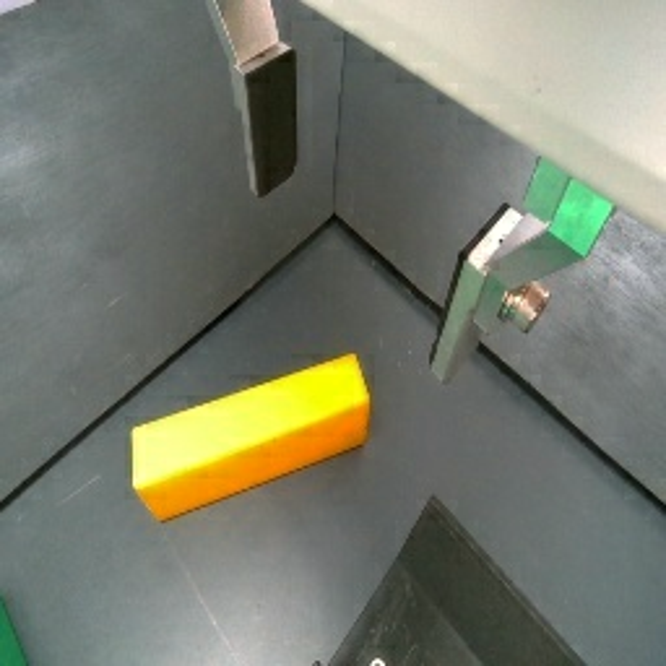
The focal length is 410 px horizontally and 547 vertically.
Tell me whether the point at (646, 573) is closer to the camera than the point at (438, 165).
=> yes
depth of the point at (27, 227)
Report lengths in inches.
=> about 11.0 inches
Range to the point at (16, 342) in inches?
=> about 11.0 inches
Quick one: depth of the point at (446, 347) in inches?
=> about 5.1 inches
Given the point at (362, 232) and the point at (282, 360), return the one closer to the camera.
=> the point at (282, 360)
